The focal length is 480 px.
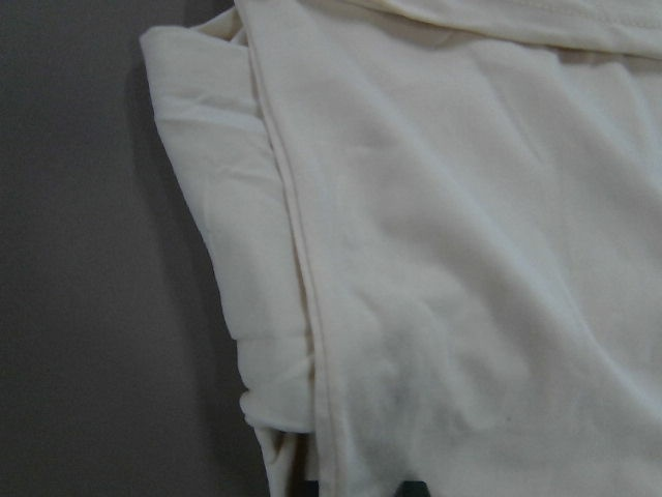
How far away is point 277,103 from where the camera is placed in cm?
16.1

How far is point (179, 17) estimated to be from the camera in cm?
18.2

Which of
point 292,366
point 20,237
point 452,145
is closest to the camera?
point 292,366

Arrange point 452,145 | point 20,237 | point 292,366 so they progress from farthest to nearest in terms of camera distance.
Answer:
point 452,145
point 20,237
point 292,366

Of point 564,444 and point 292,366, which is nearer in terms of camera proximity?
point 292,366

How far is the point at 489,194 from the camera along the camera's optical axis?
182 millimetres

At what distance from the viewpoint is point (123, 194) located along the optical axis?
167 mm

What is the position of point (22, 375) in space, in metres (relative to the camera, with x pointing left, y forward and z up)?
(0.098, 0.151, -0.039)

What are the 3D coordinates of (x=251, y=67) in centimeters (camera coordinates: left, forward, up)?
(2.7, 16.5, 6.3)

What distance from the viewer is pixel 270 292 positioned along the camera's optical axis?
0.463 ft

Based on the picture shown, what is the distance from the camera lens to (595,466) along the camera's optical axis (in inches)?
6.68

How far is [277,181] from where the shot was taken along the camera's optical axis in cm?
15.3

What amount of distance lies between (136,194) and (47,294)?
43mm

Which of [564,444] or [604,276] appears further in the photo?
[604,276]

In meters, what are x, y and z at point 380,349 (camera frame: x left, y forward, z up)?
(-0.015, 0.144, -0.029)

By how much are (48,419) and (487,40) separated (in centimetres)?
21.2

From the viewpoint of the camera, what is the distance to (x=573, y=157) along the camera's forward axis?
0.193 meters

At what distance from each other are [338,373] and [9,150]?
0.133 meters

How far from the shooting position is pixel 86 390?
15.4 cm

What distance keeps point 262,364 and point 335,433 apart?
2.9 centimetres

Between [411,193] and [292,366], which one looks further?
[411,193]

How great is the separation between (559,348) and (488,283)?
1.29 inches

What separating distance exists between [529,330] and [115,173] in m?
0.153
